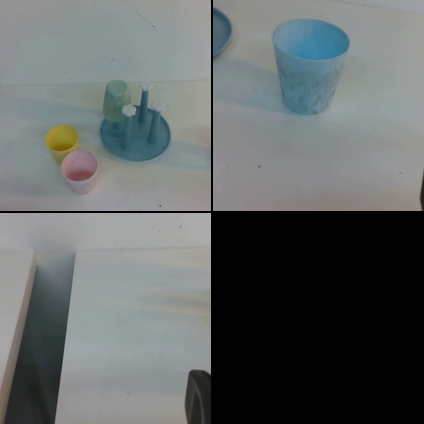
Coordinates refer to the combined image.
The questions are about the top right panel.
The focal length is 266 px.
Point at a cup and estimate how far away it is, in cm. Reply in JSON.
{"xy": [309, 66], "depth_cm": 25.9}
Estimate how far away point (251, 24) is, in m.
0.43
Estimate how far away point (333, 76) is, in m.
0.28
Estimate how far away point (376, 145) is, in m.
0.30
